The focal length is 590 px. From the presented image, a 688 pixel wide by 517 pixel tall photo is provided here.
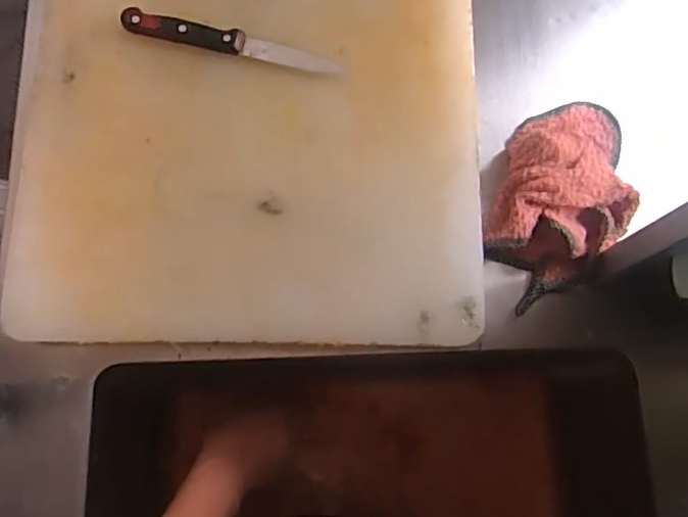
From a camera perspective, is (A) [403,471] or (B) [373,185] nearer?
(B) [373,185]

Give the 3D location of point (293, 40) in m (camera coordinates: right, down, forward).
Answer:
(-0.040, -0.172, 0.464)

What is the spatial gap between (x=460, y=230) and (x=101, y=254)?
263 mm

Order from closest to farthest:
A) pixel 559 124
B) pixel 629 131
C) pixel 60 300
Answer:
1. pixel 60 300
2. pixel 559 124
3. pixel 629 131

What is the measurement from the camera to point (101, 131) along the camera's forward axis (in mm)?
455

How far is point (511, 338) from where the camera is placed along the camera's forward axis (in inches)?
17.44

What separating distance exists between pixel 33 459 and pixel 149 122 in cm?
26.3

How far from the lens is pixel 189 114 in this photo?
1.494 feet

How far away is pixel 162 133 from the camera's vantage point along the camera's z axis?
454 millimetres

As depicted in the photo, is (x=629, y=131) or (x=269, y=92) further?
(x=629, y=131)

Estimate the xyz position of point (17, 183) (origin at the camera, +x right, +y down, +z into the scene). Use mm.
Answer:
(-244, -56, 441)

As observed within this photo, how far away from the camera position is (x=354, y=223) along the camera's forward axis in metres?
0.435

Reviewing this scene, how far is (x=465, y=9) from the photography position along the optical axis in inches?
18.97

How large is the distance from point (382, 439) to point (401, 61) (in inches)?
14.42

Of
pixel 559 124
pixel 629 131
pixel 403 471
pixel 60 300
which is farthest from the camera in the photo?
pixel 403 471

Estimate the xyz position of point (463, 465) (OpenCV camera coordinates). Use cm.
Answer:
(12.2, 21.1, 60.2)

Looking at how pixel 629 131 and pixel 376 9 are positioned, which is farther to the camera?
pixel 629 131

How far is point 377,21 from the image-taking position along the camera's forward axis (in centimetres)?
47.3

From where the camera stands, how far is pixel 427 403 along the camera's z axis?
0.607 meters

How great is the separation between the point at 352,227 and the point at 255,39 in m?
0.170

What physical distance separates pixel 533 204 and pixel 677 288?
12.1cm

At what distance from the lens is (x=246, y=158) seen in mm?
445

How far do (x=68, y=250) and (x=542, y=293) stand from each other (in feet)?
1.157
